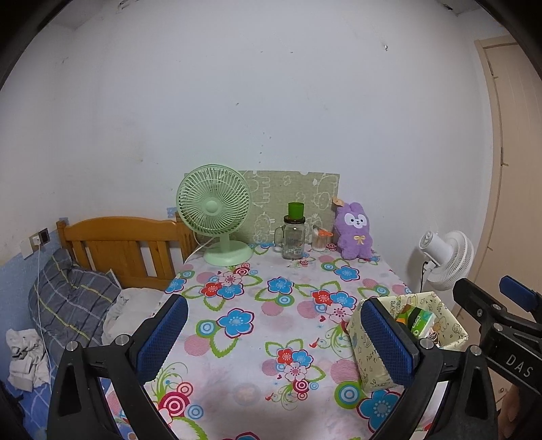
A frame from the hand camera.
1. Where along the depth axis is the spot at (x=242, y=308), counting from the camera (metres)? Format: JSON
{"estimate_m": 0.48}
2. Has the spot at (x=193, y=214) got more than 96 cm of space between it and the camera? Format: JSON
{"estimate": false}
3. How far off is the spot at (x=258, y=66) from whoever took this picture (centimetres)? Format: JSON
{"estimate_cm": 58}
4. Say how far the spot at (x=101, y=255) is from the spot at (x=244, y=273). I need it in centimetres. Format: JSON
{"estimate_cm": 81}
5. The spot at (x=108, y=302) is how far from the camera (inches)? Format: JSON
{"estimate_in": 26}
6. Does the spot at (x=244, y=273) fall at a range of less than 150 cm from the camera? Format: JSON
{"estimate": true}
